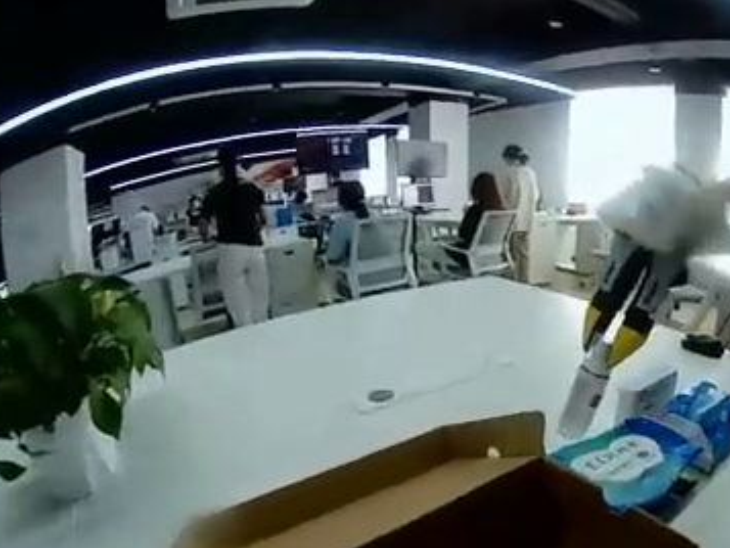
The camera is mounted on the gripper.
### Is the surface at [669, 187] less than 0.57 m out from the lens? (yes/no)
Yes

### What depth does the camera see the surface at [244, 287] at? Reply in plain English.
Looking through the camera, the surface at [244, 287] is about 2.78 m away.

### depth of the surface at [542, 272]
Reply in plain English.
Measured from the camera, the surface at [542, 272] is 4.03 m away.

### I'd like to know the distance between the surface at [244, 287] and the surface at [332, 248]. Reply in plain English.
As the crow flies, the surface at [244, 287] to the surface at [332, 248] is 0.64 m.

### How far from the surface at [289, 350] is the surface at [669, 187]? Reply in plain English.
The straight-line distance between the surface at [669, 187] and the surface at [289, 350] is 0.76 m.

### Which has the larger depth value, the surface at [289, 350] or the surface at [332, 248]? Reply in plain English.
Between the surface at [289, 350] and the surface at [332, 248], the one lying at greater depth is the surface at [332, 248].

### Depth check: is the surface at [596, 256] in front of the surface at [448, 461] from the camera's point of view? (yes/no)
No

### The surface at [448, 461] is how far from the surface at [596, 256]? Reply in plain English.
Between the surface at [596, 256] and the surface at [448, 461], the distance is 4.29 m.

